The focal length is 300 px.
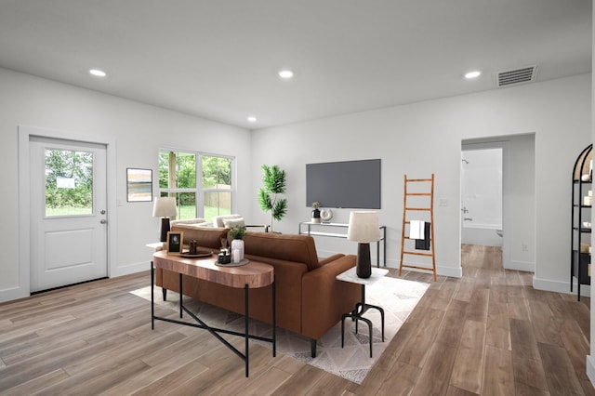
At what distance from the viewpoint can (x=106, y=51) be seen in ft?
10.4

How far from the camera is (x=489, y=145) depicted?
17.7 ft

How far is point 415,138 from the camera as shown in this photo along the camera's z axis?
16.3 ft

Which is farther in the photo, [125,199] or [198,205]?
[198,205]

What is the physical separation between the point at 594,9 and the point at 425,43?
49.3 inches

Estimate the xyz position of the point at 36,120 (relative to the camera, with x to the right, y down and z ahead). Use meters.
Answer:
(-3.28, -0.98, 3.82)

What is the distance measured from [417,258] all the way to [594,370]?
9.80ft

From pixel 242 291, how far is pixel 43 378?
4.80 ft

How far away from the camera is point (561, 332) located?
2756 millimetres

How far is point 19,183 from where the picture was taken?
3684 millimetres

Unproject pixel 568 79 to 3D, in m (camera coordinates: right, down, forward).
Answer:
(3.46, -1.51, 3.87)

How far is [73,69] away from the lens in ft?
11.8

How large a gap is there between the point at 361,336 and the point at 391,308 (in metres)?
0.84

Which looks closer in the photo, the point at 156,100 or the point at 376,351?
the point at 376,351

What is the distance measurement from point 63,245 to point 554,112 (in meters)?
6.76

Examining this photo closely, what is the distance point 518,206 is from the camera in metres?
5.04

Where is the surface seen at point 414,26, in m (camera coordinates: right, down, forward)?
(1.04, -1.53, 2.71)

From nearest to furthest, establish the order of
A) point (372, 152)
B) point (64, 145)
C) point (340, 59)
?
1. point (340, 59)
2. point (64, 145)
3. point (372, 152)

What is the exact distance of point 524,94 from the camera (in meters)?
4.13

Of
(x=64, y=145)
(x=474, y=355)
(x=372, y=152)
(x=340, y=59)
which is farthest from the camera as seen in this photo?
(x=372, y=152)

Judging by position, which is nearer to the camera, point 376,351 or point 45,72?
point 376,351

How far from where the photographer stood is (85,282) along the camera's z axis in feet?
14.1

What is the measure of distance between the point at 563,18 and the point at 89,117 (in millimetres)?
5510
